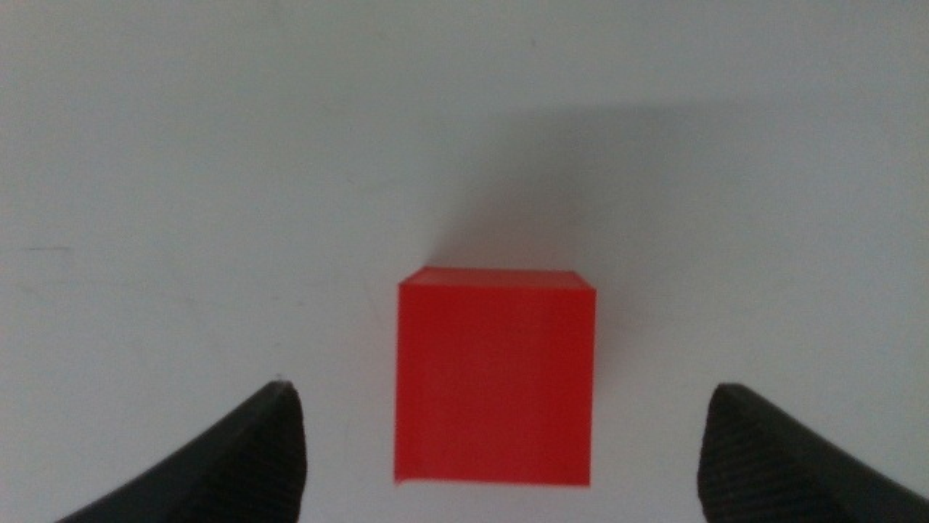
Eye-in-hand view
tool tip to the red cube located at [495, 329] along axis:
0.047 metres
